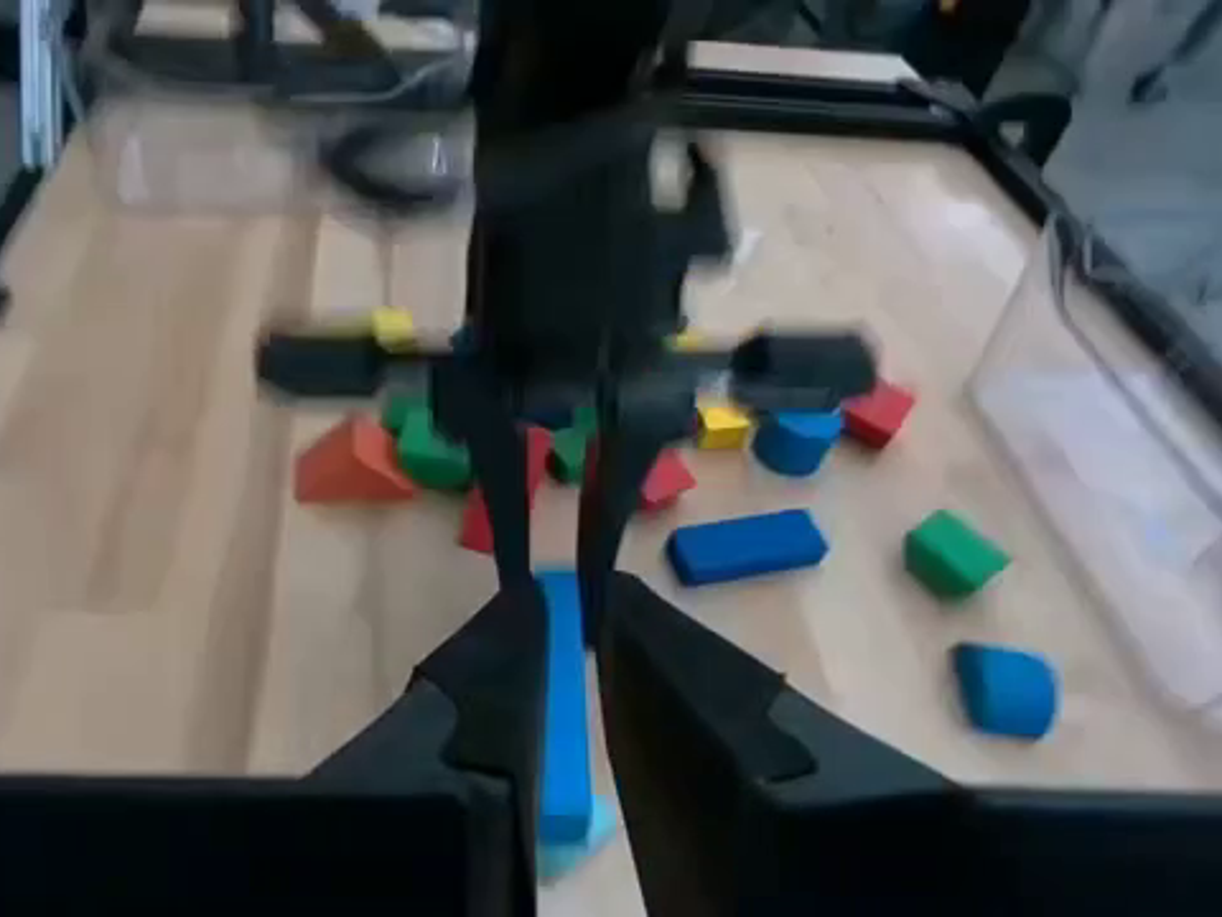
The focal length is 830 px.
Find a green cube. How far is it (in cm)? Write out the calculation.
Position in the image: (955, 559)
Opposite edges: (922, 584), (973, 534)
Size in the image = sqrt((973 - 922)^2 + (584 - 534)^2) = 71 px
True size ≈ 3.3 cm
Depth = focal length * true size / size in the image = 830 * 3.3 / 71 = 38.6 cm
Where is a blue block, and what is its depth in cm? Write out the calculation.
Position in the image: (775, 543)
Opposite edges: (671, 560), (822, 534)
Size in the image = sqrt((822 - 671)^2 + (560 - 534)^2) = 153 px
True size ≈ 7.3 cm
Depth = focal length * true size / size in the image = 830 * 7.3 / 153 = 39.6 cm
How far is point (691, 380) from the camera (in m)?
0.243
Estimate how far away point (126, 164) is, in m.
0.567
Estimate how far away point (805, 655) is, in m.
0.359
